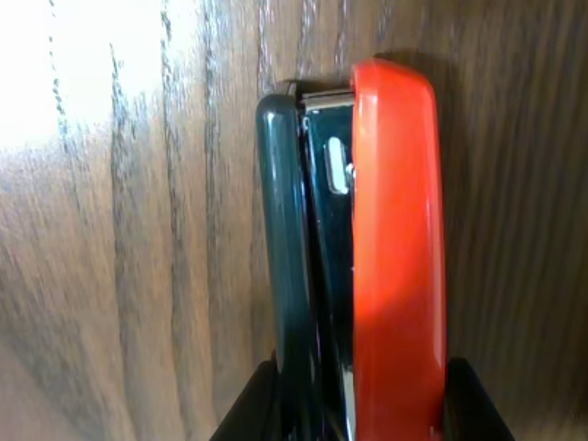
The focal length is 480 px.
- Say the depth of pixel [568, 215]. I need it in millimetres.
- About 85 millimetres from the camera.
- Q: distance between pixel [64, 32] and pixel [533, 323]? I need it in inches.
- That's roughly 4 inches.
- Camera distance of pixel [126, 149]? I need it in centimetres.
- I'd say 8 centimetres.
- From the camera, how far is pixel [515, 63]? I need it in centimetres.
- About 7 centimetres from the camera.
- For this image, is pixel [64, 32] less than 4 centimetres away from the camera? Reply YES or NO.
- NO
